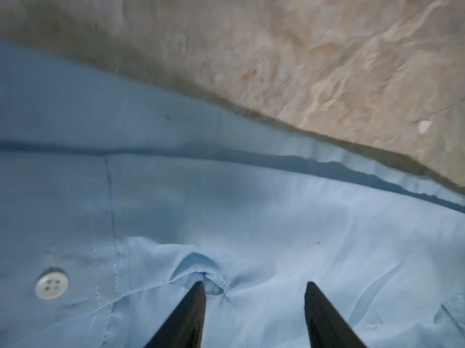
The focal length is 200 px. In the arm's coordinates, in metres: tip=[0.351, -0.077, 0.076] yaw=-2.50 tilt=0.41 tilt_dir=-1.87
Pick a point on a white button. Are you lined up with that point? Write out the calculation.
White button: at (51, 285)
Spot straight below the gripper: (223, 225)
Offset right in the image ~ -0.102 m
Offset up in the image ~ -0.009 m
Image right, in the arm's axes = (cos(yaw), sin(yaw)) = (cos(-2.50), sin(-2.50)) = (-0.801, -0.598)
Image up, in the arm's axes = (-sin(yaw), cos(yaw)) = (0.598, -0.801)
Move = offset right * image right + offset up * image up = -0.102 * (-0.801, -0.598) + (-0.009) * (0.598, -0.801) = (0.076, 0.068) m
New position = tip + move = (0.351, -0.077) + (0.076, 0.068) = (0.427, -0.009) m
Distance to move = sqrt(0.076**2 + 0.068**2) = 0.102 m
Lined up (within 0.02 m)? 0.102 >= 0.02, so no
